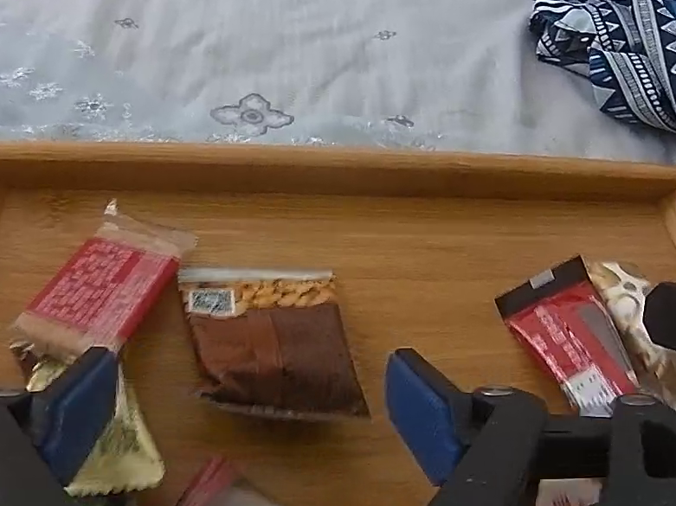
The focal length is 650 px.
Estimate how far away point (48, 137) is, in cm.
27.8
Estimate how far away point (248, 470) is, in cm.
17.9
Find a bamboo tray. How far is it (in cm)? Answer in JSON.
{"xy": [421, 238], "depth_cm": 24.8}
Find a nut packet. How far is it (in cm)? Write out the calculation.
Pixel: (271, 347)
Endpoints: (193, 343), (347, 343)
Span in the image = 347 - 193 = 154 px
Real span ≈ 4.7 cm
Depth = focal length · real span / span in the image = 650 · 4.7 / 154 = 19.8 cm
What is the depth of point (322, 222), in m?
0.251
